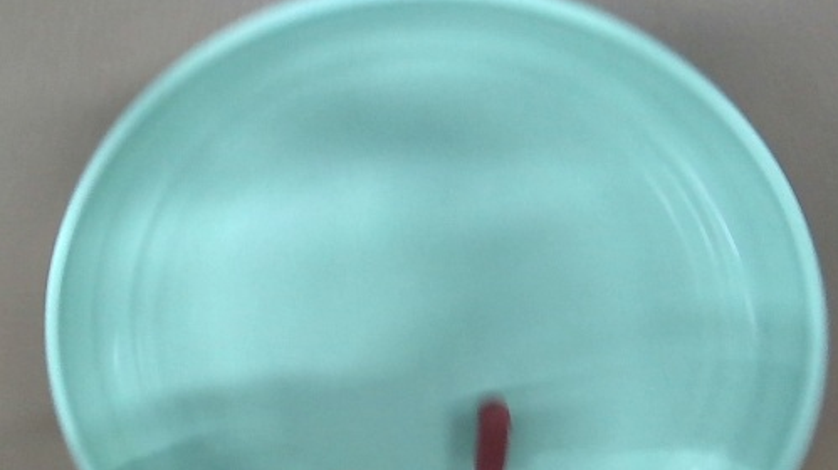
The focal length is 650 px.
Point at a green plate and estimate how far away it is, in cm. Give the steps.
Pixel: (259, 249)
Opposite edges: (52, 261), (825, 328)
Size in the image = √((825 - 52)² + (328 - 261)²) = 776 px
Actual size ≈ 18.8 cm
Distance = focal length × actual size / size in the image = 650 × 18.8 / 776 = 15.7 cm
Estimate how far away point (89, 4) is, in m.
0.160
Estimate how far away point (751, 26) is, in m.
0.154
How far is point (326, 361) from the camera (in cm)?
18.5
